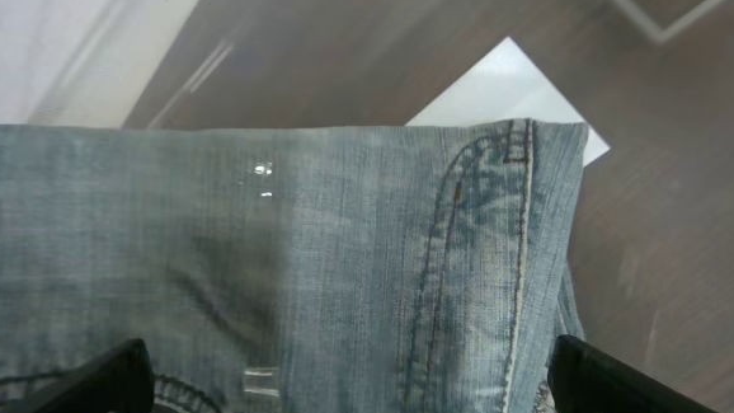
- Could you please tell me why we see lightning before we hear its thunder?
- Light travels much faster than sound, so the flash reaches us first.
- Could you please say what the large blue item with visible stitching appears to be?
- A piece of denim clothing
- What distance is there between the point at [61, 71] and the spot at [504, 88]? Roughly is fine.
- about 31 cm
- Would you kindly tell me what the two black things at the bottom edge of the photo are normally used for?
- Gripping and holding objects
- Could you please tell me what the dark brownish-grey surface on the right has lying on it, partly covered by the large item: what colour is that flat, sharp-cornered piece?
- The flat, sharp-cornered piece is white.
